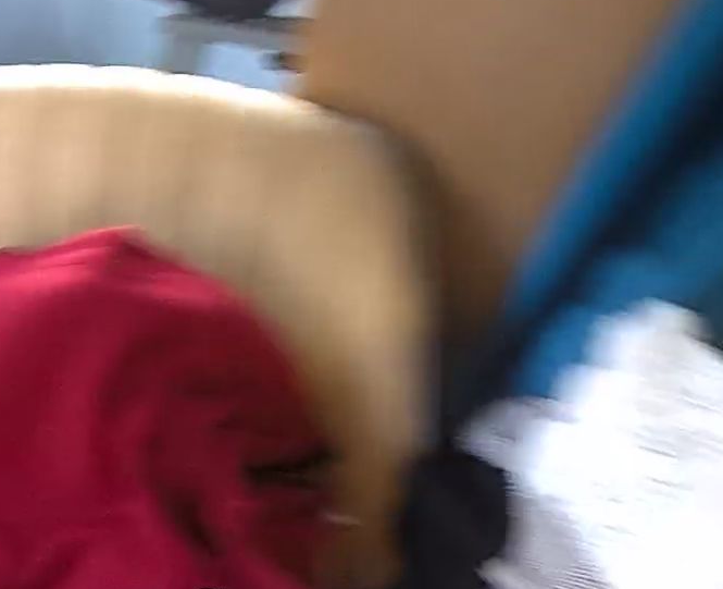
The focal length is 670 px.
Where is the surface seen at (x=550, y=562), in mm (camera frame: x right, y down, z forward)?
(97, 141, 323)

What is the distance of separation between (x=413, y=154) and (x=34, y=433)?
0.255 meters

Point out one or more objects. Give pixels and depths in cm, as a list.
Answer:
- red garment (9, 492): 29.9 cm
- pale wooden chair (128, 155): 35.6 cm
- white garment (715, 525): 24.3 cm

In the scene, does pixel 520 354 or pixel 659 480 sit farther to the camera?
pixel 520 354

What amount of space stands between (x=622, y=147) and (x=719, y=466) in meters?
0.166

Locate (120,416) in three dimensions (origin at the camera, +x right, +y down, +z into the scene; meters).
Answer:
(-0.116, 0.052, 0.297)

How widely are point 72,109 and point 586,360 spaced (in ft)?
1.054

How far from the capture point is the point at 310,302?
367mm

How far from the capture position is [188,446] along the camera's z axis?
0.990 ft

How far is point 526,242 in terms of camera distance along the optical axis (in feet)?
1.338

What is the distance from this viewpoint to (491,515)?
36.1 centimetres

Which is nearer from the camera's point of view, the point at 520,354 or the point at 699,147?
the point at 699,147

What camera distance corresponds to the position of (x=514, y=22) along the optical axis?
1.041 feet

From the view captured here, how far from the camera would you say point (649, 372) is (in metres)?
0.282

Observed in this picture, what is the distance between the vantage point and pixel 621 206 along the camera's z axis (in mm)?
335

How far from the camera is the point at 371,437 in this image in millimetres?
379

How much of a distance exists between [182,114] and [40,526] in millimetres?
223
